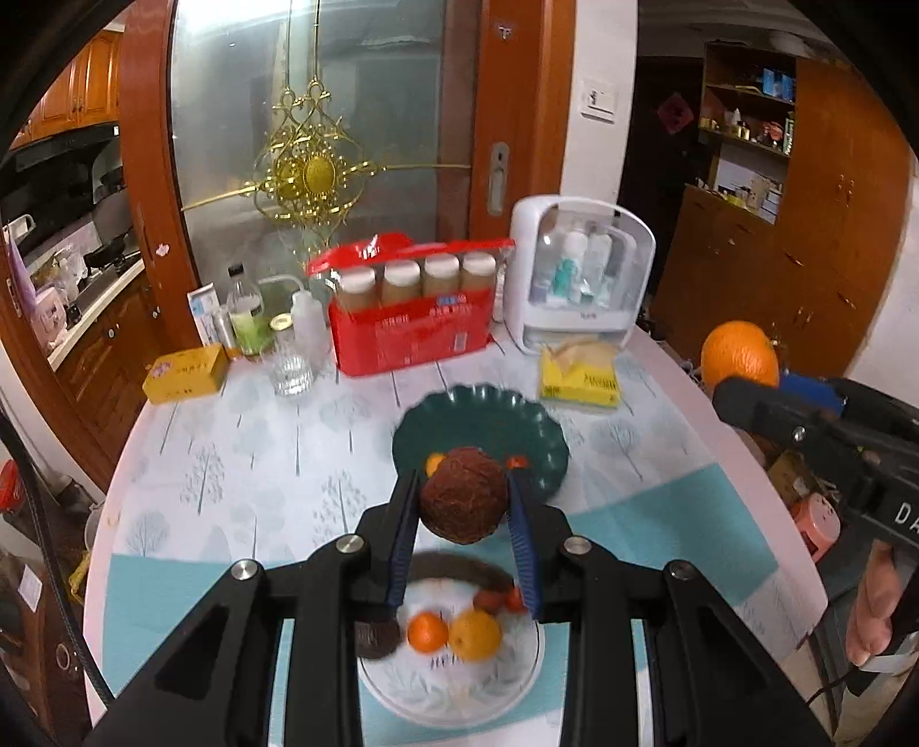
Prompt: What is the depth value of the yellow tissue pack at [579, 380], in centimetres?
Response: about 54.3 cm

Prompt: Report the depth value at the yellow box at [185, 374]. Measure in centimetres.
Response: about 52.5 cm

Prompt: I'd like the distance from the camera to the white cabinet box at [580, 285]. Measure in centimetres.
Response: about 60.7 cm

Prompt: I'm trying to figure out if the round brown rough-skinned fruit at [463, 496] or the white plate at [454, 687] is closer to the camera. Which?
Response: the round brown rough-skinned fruit

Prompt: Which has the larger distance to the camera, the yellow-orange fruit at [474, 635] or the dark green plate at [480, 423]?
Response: the dark green plate

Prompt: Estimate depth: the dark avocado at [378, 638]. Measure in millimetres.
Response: about 263 mm

